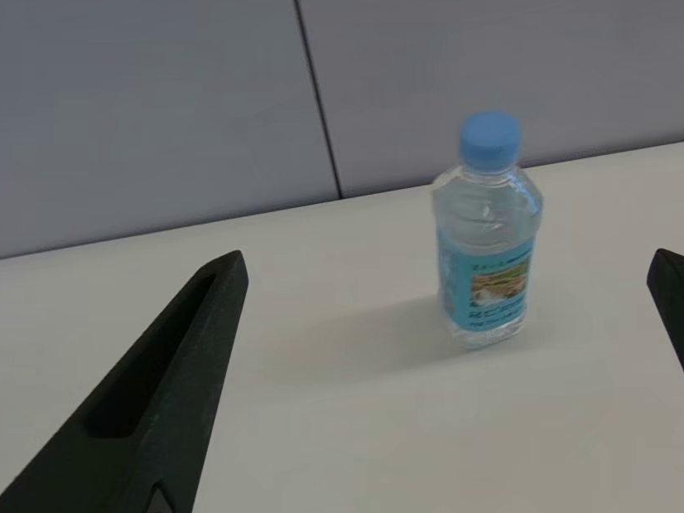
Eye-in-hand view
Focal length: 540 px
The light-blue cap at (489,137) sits 0.280 m from the camera.
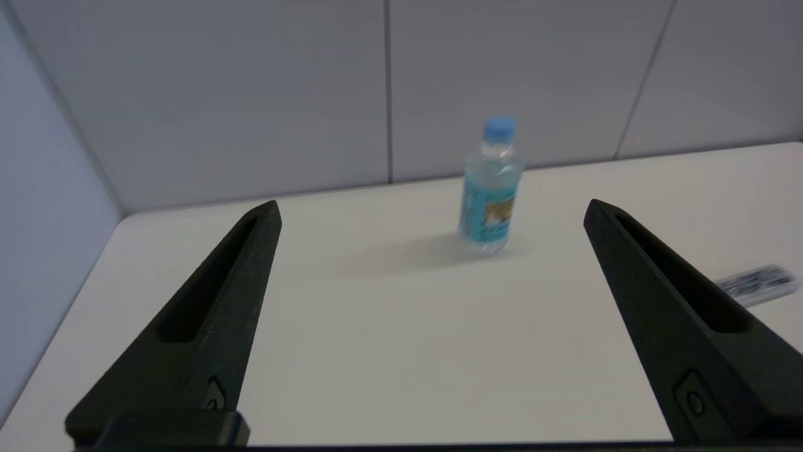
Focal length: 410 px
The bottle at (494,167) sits 0.443 m from the camera.
